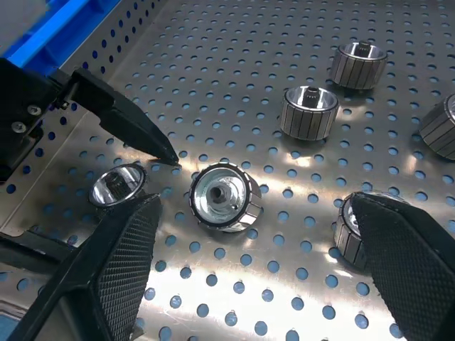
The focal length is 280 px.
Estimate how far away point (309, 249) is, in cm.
16.3
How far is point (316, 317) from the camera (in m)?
0.143
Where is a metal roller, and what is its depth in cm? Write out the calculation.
Position in the image: (310, 106)
Endpoints: (305, 139), (313, 86)
Size in the image = √((313 - 305)² + (139 - 86)²) = 54 px
Actual size ≈ 3.6 cm
Depth = focal length · actual size / size in the image = 280 · 3.6 / 54 = 18.7 cm
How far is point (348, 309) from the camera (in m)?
0.144
